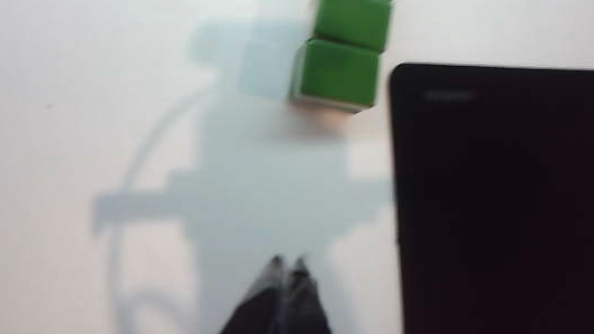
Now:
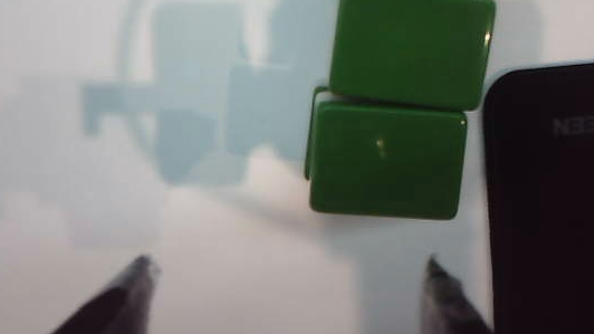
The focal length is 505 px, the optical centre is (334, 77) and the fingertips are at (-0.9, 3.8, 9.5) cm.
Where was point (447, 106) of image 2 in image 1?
[369, 46]
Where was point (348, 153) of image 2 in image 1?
[321, 63]
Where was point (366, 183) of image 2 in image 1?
[329, 81]
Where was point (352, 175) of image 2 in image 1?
[322, 76]
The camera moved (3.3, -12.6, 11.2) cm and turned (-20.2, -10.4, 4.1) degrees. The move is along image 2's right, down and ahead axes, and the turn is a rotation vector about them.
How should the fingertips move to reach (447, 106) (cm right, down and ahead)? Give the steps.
In image 1: (369, 46)
Lens distortion: small
Without the rotation = (369, 46) rotated by (20.2, 10.4, -4.1) degrees = (462, -156)
Parallax in y = -156 − 106 = -262 px
Pixels from centre = -156 − 77 = -233 px
Depth = (focal length × move down − pixels from centre × move ahead) / parallax = (505 × (-12.6) − (-233) × 11.2) / (-262) = (-6363 − (-2609.6)) / (-262) = -3753.4 / (-262) = 14.3 cm
Right of the camera = (x − centre x) × depth / focal length = (447 − 334) × 14.3 / 505 = 3.2 cm
Down from the camera = (y − centre y) × depth / focal length = (106 − 77) × 14.3 / 505 = 0.8 cm
From the fingertips = (right, down, depth) − fingertips = (3.2, 0.8, 14.3) − (-0.9, 3.8, 9.5) = (4.1, -3.0, 4.8) cm
Would closing now pinch that exact spot? no
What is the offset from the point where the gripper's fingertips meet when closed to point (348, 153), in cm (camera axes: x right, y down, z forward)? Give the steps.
In image 1: (321, 63)
Lens distortion: small
Without the rotation = (321, 63) rotated by (20.2, 10.4, -4.1) degrees = (409, -129)
Parallax in y = -129 − 153 = -282 px
Pixels from centre = -129 − 77 = -206 px
Depth = (focal length × move down − pixels from centre × move ahead) / parallax = (505 × (-12.6) − (-206) × 11.2) / (-282) = (-6363 − (-2307.2)) / (-282) = -4055.8 / (-282) = 14.4 cm
Right of the camera = (x − centre x) × depth / focal length = (348 − 334) × 14.4 / 505 = 0.4 cm
Down from the camera = (y − centre y) × depth / focal length = (153 − 77) × 14.4 / 505 = 2.2 cm
From the fingertips = (right, down, depth) − fingertips = (0.4, 2.2, 14.4) − (-0.9, 3.8, 9.5) = (1.3, -1.6, 4.9) cm
Would closing now pinch that exact spot? no
